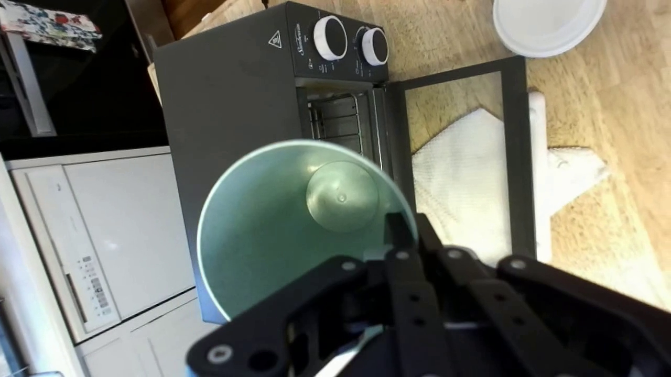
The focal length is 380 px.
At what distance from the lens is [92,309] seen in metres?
1.33

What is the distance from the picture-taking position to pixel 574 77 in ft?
1.43

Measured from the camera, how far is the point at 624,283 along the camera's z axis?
450 millimetres

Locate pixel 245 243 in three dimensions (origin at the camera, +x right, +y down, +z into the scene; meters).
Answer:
(-0.047, 0.026, 0.194)

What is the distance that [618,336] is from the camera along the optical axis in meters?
0.10

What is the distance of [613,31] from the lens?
412 mm

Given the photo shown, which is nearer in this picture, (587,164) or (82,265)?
(587,164)

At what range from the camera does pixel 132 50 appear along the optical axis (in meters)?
1.70

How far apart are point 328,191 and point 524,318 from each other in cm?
16.7

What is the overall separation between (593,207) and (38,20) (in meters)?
1.78

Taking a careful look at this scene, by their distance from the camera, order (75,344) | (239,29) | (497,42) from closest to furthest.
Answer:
(239,29) < (497,42) < (75,344)

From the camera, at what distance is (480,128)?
479mm

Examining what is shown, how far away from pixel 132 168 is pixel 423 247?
1.66 m

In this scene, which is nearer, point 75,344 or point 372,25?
point 372,25

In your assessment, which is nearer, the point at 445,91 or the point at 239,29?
the point at 239,29

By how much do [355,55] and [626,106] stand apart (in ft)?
0.99

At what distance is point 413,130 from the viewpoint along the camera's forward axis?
20.95 inches

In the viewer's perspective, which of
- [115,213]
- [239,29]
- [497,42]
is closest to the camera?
[239,29]

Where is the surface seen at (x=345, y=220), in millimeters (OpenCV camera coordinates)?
(5, 19, 249)

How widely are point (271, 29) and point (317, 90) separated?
0.11 meters

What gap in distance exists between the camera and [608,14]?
1.348ft

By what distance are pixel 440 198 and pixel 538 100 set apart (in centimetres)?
16.6

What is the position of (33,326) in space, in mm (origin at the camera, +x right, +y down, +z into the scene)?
(-987, 441, 1248)
